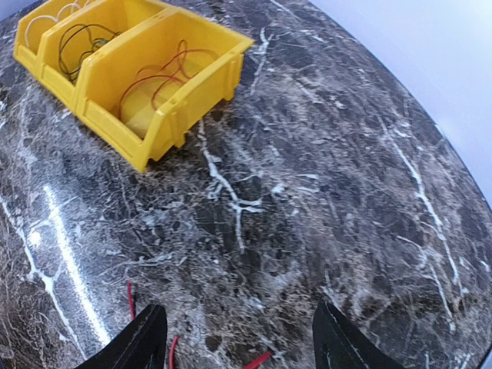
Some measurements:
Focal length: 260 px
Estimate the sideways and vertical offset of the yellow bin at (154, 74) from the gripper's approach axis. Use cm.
11.4 to the left, 8.2 up
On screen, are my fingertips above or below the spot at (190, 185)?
below
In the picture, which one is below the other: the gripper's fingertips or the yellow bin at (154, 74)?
the gripper's fingertips
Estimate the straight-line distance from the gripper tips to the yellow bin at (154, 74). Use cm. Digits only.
32.3
